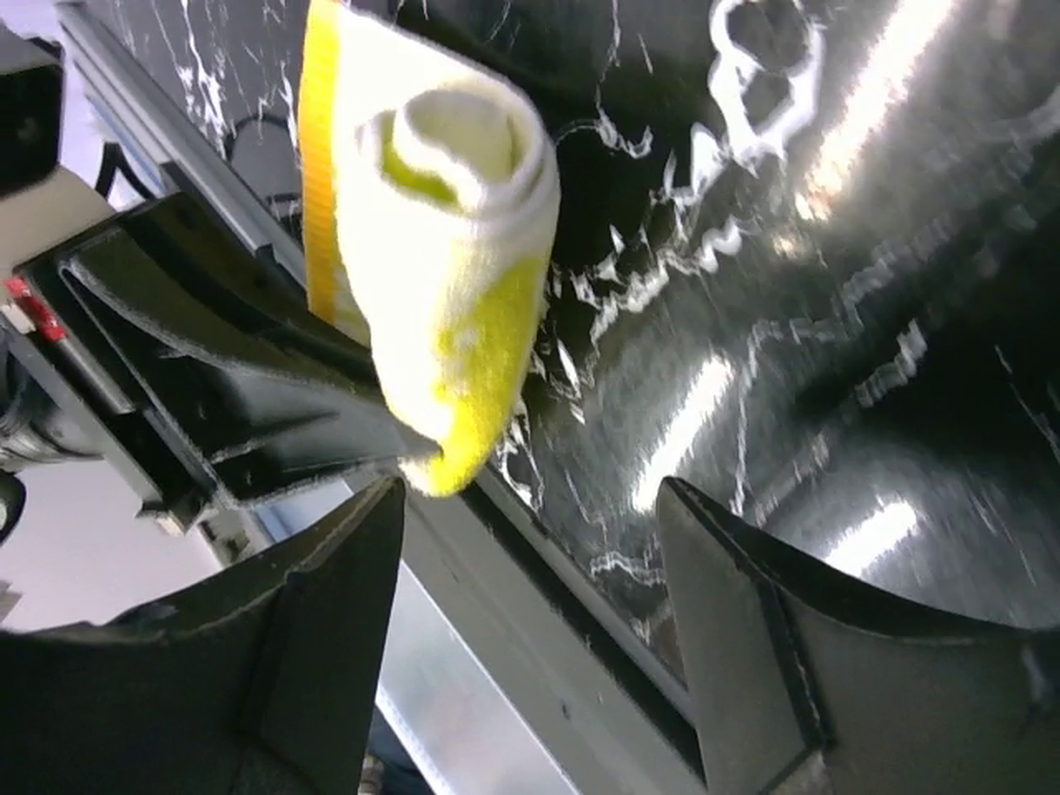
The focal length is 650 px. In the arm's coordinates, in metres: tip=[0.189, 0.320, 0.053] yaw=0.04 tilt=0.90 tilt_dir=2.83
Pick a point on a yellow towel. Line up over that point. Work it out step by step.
Yellow towel: at (433, 178)
Going straight down, the gripper lands at: (660, 413)
Error right in the picture ≈ -0.027 m
Error up in the picture ≈ 0.064 m
Picture right, in the arm's axes = (cos(yaw), sin(yaw)) = (cos(0.04), sin(0.04)) = (0.999, 0.040)
Picture up, in the arm's axes = (-sin(yaw), cos(yaw)) = (-0.040, 0.999)
Move = error right * picture right + error up * picture up = -0.027 * (0.999, 0.040) + 0.064 * (-0.040, 0.999) = (-0.030, 0.063) m
Target = tip + move = (0.189, 0.320) + (-0.030, 0.063) = (0.159, 0.383) m
Distance to move = sqrt((-0.030)^2 + 0.063^2) = 0.070 m
Lined up before the move (within 0.02 m)? 0.070 >= 0.02, so no
